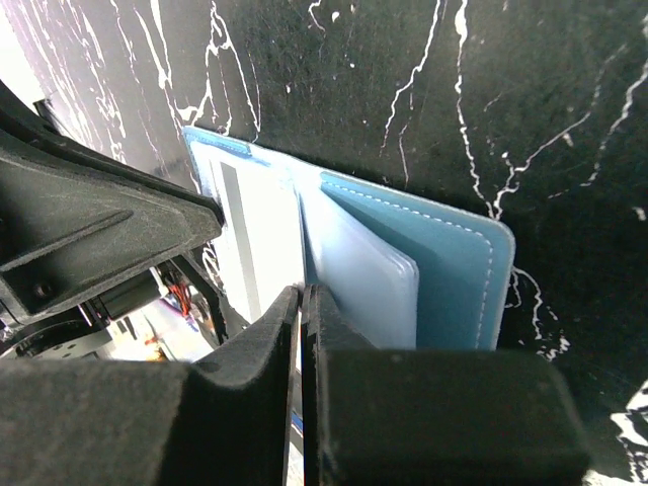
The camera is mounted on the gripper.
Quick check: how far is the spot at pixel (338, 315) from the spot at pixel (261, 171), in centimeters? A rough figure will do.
6 centimeters
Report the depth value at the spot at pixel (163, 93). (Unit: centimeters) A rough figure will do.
19 centimeters
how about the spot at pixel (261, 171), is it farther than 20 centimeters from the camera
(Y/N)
N
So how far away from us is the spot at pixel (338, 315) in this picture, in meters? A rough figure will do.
0.11 meters
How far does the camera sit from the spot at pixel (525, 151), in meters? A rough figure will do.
0.07 meters
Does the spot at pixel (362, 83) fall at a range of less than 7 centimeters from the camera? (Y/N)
N
